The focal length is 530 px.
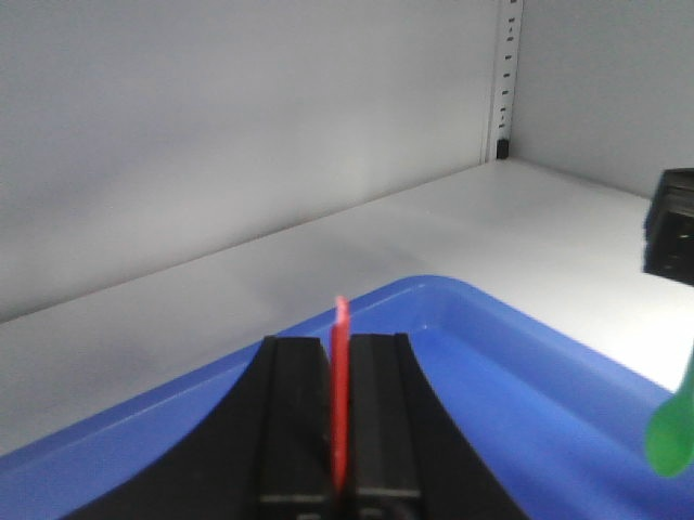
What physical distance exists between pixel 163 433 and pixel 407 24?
1.390 ft

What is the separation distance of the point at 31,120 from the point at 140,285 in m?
0.145

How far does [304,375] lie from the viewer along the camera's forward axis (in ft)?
0.339

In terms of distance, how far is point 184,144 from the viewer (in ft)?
1.445

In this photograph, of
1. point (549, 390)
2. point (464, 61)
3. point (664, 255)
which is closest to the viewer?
point (664, 255)

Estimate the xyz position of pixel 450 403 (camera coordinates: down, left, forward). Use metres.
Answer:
(0.093, -0.066, 0.301)

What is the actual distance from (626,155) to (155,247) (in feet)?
1.507

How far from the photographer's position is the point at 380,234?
0.494 m

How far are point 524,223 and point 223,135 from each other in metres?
0.282

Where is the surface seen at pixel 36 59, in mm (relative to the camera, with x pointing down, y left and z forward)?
(-120, 199, 363)

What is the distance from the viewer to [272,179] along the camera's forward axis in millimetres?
498

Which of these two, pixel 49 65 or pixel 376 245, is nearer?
pixel 49 65

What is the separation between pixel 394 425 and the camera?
8.7 cm

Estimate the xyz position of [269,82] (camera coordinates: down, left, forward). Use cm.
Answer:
(-13.3, 5.5, 46.3)

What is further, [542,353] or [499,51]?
[499,51]

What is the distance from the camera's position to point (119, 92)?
1.309 ft

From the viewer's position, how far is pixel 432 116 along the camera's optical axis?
22.90 inches

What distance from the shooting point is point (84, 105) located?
38.9 cm

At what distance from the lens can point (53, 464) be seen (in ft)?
0.822

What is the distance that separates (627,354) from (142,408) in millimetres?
285

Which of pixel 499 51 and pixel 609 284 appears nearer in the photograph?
pixel 609 284

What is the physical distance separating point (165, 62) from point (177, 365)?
8.92 inches

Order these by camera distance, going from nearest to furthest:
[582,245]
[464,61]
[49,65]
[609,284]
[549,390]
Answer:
[549,390]
[49,65]
[609,284]
[582,245]
[464,61]
